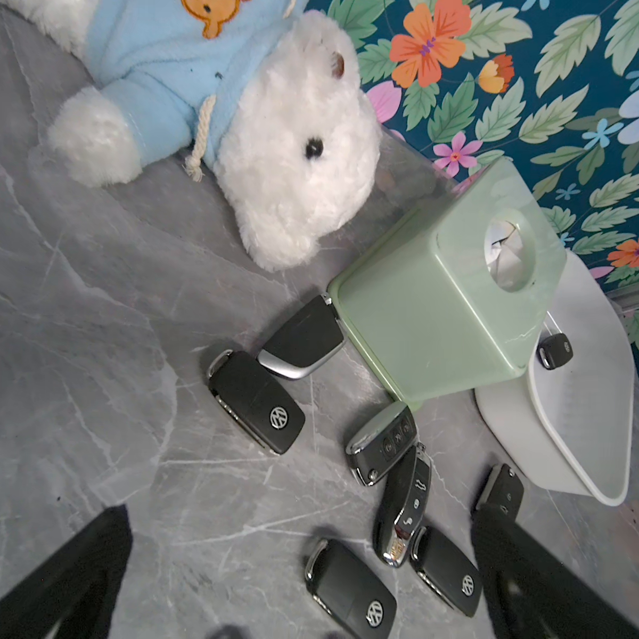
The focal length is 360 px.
Prompt: Is the gripper pointing at the round silver badge at pixel 277,418 tightly enough, meaning within 0.03 meters?
Response: No.

Prompt: Does the hand have to go higher or lower in its camera image to point at the black car key at pixel 348,589?
Response: Down.

Prompt: The black car key at pixel 348,589 - right of the hand or not?
Response: Yes.

